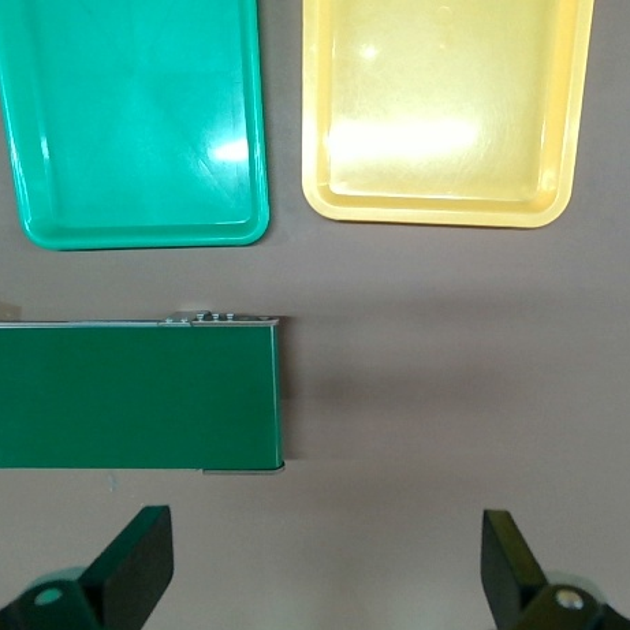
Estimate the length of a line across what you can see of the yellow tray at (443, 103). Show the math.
Physical span ≈ 26.5 cm
Edges: (304, 111), (580, 114)
Span in the image = √((580 - 304)² + (114 - 111)²) = 276 px
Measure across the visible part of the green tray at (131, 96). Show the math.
Physical span ≈ 25.0 cm
Edges: (6, 125), (261, 119)
Span in the image = √((261 - 6)² + (125 - 119)²) = 255 px
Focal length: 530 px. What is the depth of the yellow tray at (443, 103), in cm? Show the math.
Depth = focal length × physical span / span in the image = 530 × 26.5 / 276 = 50.9 cm
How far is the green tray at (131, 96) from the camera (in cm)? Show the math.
Depth = focal length × physical span / span in the image = 530 × 25.0 / 255 = 52.0 cm
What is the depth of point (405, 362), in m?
0.58
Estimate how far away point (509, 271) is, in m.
0.56
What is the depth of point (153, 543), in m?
0.14
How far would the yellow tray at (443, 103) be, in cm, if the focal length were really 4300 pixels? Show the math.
Depth = focal length × physical span / span in the image = 4300 × 26.5 / 276 = 412.9 cm
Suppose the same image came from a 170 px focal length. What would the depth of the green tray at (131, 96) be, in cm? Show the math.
Depth = focal length × physical span / span in the image = 170 × 25.0 / 255 = 16.7 cm
